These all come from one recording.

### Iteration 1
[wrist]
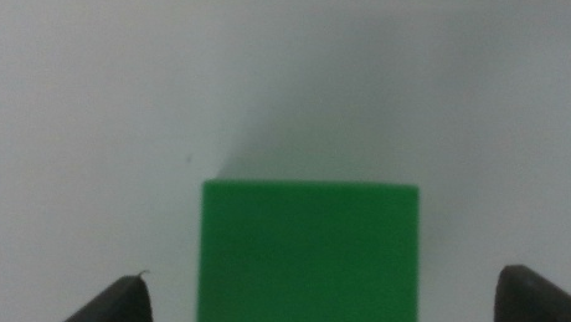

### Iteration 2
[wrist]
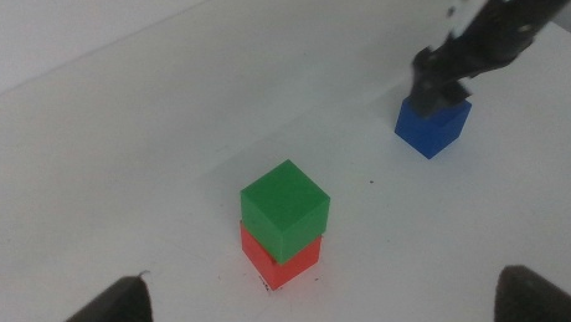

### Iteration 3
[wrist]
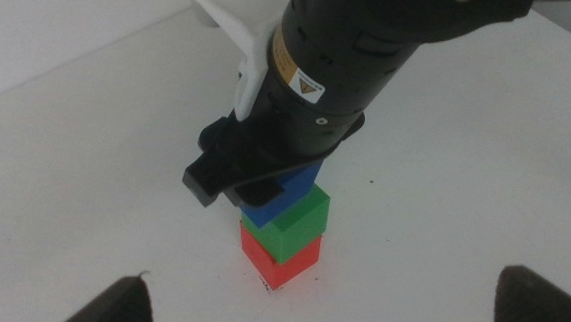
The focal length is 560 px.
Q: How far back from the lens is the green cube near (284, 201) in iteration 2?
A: about 42 cm
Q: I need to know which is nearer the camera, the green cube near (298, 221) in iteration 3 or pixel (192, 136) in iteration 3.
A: the green cube near (298, 221) in iteration 3
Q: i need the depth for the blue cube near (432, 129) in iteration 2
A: about 55 cm
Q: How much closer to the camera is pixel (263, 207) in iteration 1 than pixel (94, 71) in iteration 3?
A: 52 cm
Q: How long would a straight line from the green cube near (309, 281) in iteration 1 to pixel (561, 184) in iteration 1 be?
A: about 9 cm
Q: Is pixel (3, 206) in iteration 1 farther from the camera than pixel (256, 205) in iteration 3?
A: nope
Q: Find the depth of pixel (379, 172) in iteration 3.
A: about 57 cm
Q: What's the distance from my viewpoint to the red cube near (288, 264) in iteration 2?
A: about 47 cm
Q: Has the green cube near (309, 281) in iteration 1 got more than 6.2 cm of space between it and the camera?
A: yep
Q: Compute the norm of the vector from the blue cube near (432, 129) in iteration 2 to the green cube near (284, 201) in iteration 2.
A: about 20 cm
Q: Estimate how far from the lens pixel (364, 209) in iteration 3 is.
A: about 54 cm
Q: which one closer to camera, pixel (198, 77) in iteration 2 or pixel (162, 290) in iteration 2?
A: pixel (162, 290) in iteration 2
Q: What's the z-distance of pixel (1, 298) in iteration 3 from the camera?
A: about 49 cm
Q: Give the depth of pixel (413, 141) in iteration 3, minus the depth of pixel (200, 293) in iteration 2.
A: 10 cm
